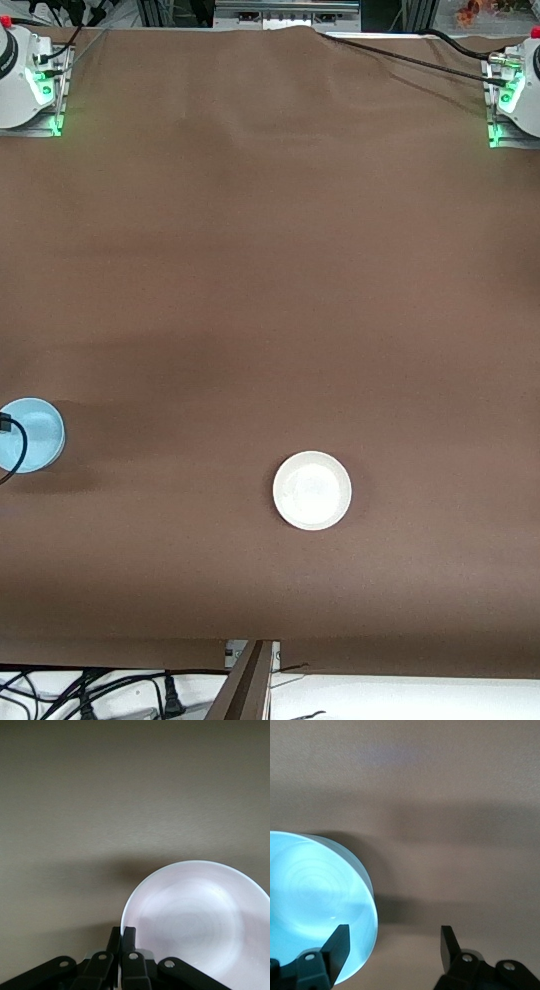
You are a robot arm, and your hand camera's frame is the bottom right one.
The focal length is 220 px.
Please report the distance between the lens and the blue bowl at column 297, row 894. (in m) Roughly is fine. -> 0.18 metres
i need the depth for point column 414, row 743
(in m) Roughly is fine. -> 0.15 metres
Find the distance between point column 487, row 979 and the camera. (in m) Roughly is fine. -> 0.10 metres
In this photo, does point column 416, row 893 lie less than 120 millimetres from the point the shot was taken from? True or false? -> false
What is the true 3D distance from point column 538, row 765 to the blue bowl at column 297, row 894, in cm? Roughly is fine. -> 21 centimetres
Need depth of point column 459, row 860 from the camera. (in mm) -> 169 millimetres
